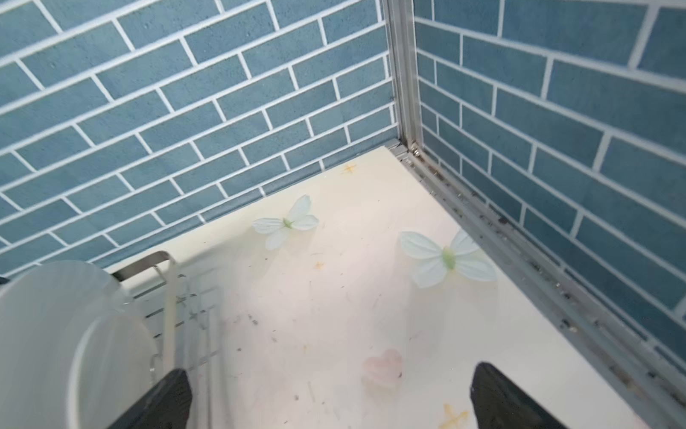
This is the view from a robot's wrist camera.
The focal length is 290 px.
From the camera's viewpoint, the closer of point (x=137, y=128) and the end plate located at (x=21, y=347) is the end plate located at (x=21, y=347).
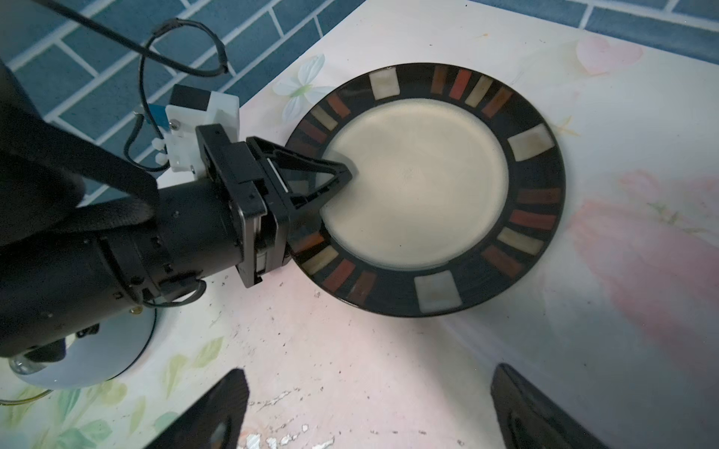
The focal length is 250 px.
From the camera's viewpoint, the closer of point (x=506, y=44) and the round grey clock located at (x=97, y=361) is the round grey clock located at (x=97, y=361).
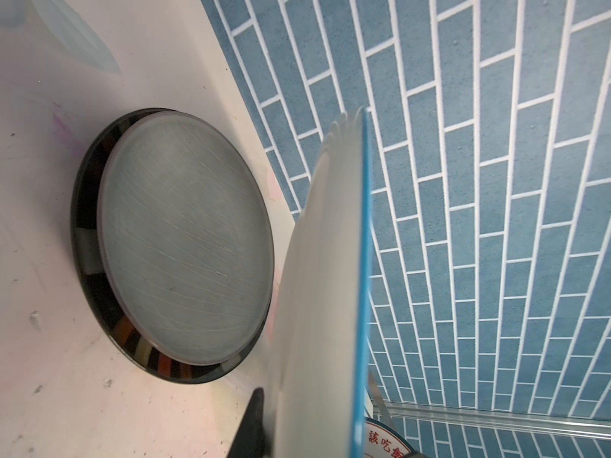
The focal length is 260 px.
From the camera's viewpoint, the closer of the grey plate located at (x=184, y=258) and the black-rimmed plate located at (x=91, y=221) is the black-rimmed plate.
